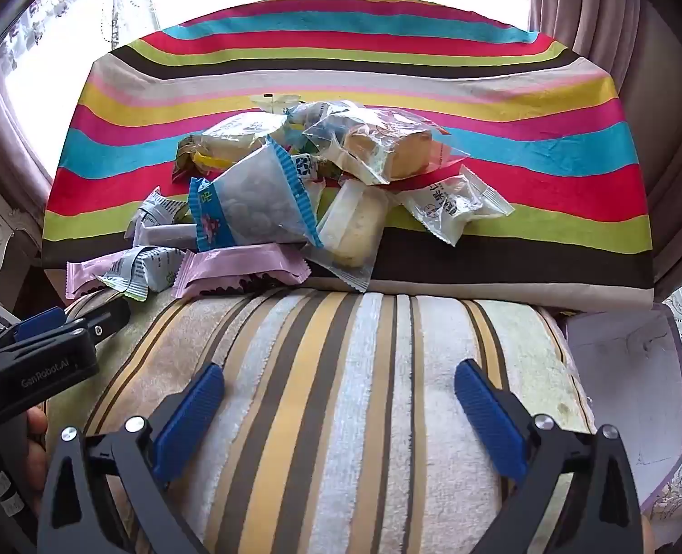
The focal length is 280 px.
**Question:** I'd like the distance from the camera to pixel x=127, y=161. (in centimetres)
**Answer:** ~29.1cm.

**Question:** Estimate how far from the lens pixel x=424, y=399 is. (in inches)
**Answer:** ~3.9in.

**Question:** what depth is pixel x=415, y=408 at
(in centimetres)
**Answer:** ~9.7cm.

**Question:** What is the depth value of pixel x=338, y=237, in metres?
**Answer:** ~0.185m.

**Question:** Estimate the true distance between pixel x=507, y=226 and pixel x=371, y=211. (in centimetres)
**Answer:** ~12.6cm.

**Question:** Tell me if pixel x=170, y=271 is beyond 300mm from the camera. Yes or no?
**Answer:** No.

